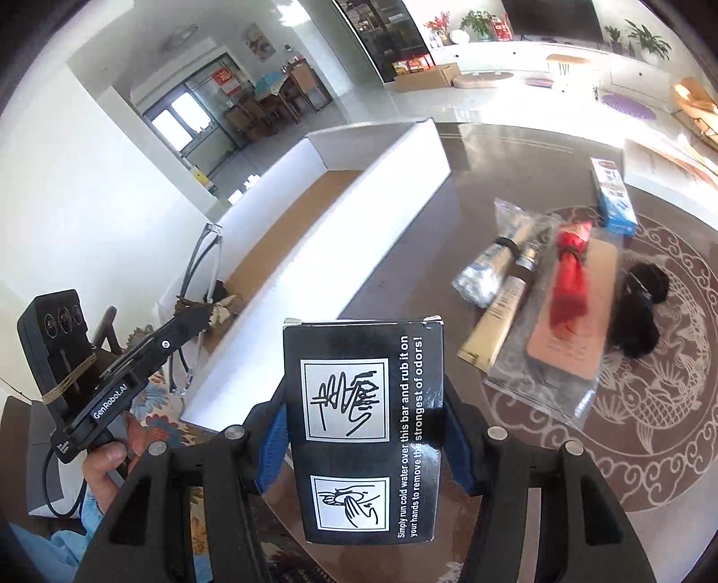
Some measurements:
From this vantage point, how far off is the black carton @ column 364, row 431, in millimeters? I'd say 88 mm.
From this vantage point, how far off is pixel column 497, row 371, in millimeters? I'd say 212 mm.
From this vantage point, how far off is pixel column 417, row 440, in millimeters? I'd say 87 mm.
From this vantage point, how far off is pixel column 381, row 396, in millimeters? I'd say 90 mm.
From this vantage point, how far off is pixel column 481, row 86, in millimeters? I'd say 1697 mm.
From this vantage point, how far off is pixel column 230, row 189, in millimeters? I'd say 2894 mm.
